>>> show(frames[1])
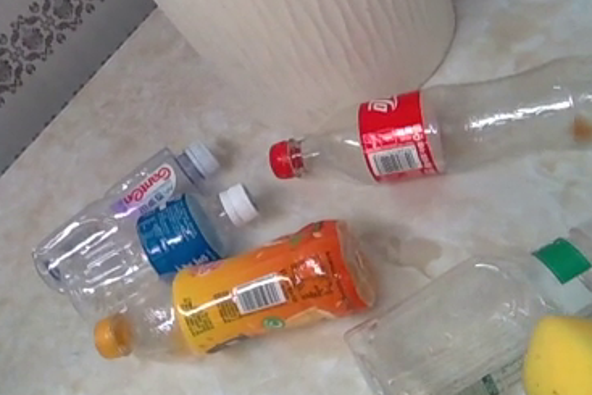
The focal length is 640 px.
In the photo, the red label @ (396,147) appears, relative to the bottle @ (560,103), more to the left.
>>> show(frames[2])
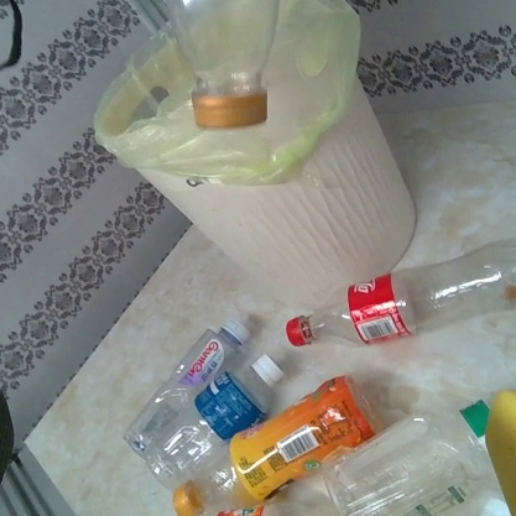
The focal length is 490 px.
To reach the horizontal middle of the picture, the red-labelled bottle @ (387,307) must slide left.
